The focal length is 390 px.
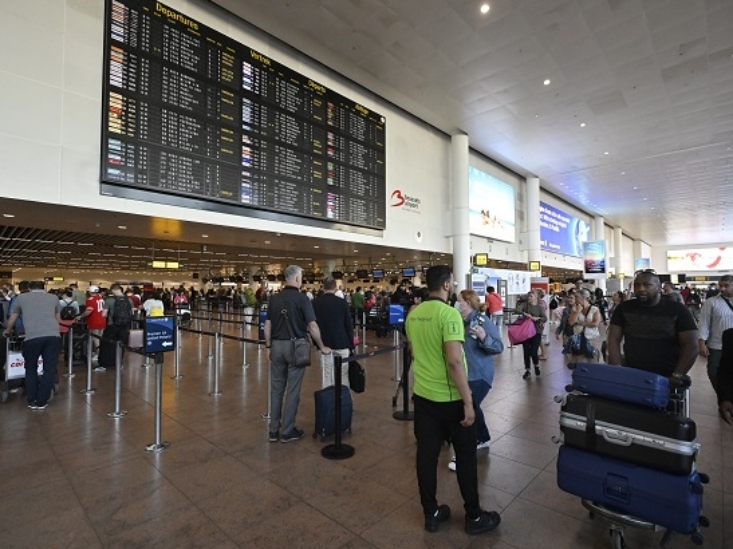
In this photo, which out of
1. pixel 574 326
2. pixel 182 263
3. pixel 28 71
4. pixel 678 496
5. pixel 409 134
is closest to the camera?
pixel 678 496

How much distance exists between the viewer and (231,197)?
8.04 metres

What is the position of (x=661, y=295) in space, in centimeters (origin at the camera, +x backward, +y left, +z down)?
(-303, -233, 16)

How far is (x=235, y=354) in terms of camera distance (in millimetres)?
9644

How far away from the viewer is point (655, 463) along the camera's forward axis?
2.05 meters

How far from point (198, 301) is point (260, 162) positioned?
772 inches

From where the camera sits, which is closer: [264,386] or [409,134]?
[264,386]

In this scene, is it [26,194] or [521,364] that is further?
[521,364]

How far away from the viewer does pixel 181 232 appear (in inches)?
391

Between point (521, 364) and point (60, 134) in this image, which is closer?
point (60, 134)

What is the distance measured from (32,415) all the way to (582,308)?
882 cm

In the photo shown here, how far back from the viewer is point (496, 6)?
8.10 meters

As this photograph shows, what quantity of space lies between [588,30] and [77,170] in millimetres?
10924

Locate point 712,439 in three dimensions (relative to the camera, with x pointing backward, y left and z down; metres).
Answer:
(-4.06, -3.66, 1.75)

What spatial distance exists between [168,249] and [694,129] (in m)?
22.3

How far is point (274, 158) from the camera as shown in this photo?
8.76 metres

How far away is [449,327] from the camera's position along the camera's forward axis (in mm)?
2421

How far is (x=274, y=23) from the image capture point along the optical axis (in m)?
8.76

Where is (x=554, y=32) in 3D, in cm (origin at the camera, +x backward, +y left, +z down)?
(-901, -440, -566)

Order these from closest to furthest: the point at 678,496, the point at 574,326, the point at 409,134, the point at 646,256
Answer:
1. the point at 678,496
2. the point at 574,326
3. the point at 409,134
4. the point at 646,256

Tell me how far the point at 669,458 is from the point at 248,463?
315 cm

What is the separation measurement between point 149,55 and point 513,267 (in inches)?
822

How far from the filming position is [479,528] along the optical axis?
8.10 ft
